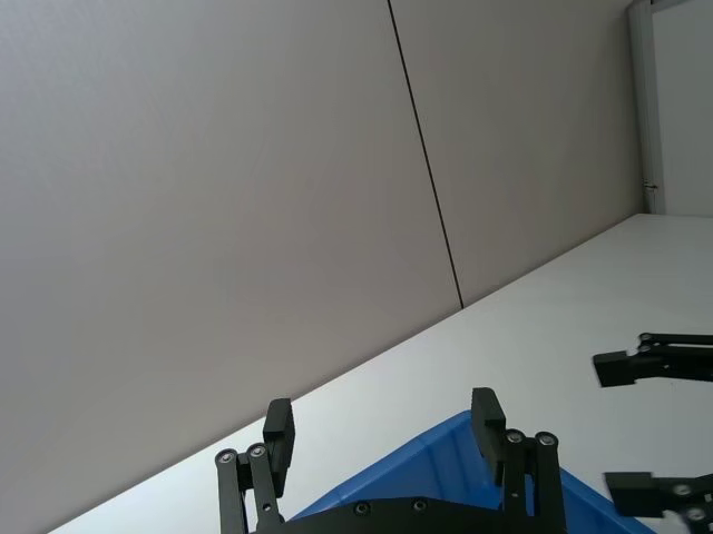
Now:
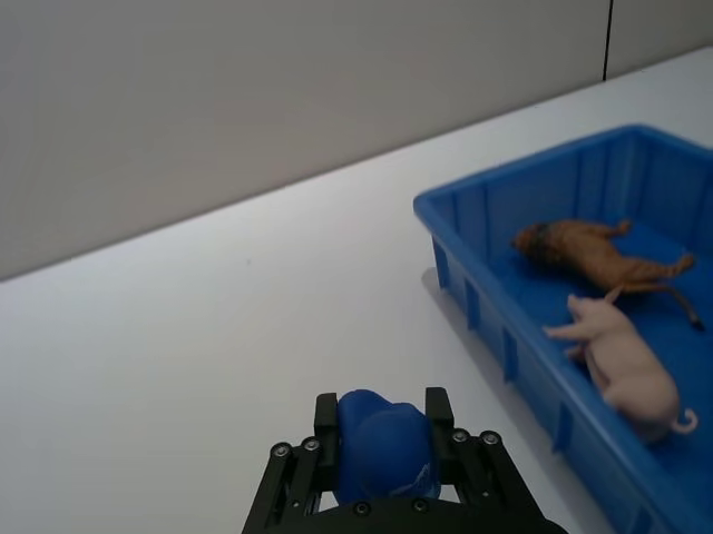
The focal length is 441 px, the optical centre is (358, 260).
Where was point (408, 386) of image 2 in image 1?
out of view
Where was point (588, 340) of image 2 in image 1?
out of view
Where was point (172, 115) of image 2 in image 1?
[34, 430]
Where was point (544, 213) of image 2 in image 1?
hidden
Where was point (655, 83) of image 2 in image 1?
[503, 308]
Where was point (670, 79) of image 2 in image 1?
[513, 303]
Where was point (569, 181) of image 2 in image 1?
[426, 477]
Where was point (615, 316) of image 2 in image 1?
out of view
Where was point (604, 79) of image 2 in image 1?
[462, 307]
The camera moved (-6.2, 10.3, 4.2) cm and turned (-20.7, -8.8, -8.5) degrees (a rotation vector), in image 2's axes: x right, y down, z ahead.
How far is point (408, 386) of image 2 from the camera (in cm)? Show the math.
Same point in image 1: out of view, so can't triangulate
Depth ≈ 25.3 cm
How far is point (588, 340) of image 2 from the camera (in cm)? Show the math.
Same point in image 1: out of view, so can't triangulate
Depth ≈ 22.0 cm
